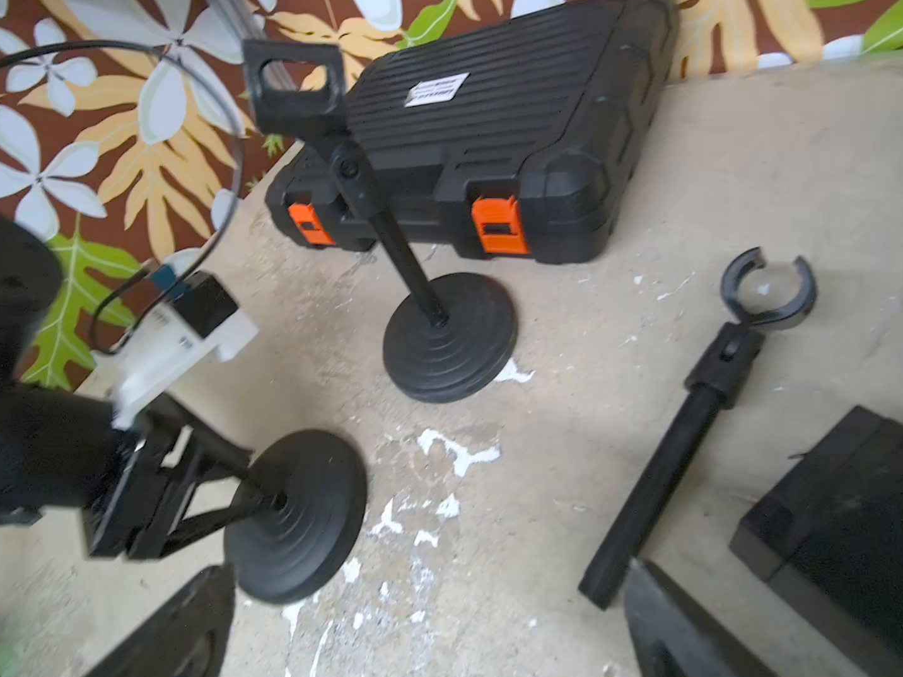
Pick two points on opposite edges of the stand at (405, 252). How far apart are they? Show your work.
Actual span ≈ 21.3 cm
Edge pixels: (296, 43), (477, 390)
Span in the image = √((477 − 296)² + (390 − 43)²) = 391 px
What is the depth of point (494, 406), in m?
0.295
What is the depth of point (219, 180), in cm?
71.5
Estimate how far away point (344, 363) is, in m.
0.381
